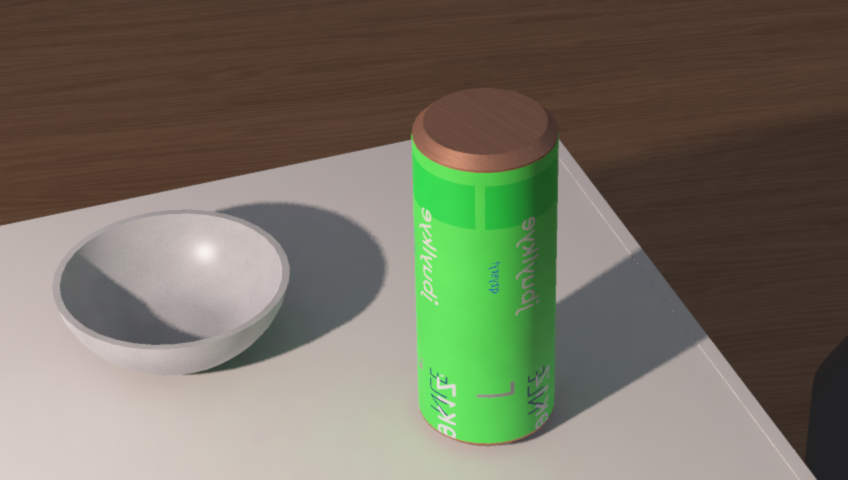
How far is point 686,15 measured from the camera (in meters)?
1.80

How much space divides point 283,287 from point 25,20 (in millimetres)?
953

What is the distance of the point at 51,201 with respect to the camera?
5.261ft

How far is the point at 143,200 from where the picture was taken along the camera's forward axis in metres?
1.02

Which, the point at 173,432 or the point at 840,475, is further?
the point at 840,475

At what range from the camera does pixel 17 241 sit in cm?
100.0

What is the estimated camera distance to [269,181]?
1.03 meters

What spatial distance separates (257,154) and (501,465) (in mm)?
803

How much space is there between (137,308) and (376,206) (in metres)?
0.12

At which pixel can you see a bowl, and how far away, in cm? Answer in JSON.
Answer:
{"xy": [172, 290], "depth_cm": 96.0}

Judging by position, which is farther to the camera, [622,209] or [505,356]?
[622,209]

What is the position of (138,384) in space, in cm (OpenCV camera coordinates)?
(-11.4, 5.8, 91.7)

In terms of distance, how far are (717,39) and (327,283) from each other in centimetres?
85.9

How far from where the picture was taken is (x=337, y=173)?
1.04m

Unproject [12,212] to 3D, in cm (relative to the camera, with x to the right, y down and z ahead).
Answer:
(-28.6, -1.9, 159.3)

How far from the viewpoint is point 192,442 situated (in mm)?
888

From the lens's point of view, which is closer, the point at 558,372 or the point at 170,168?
the point at 558,372

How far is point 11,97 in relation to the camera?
1.72m
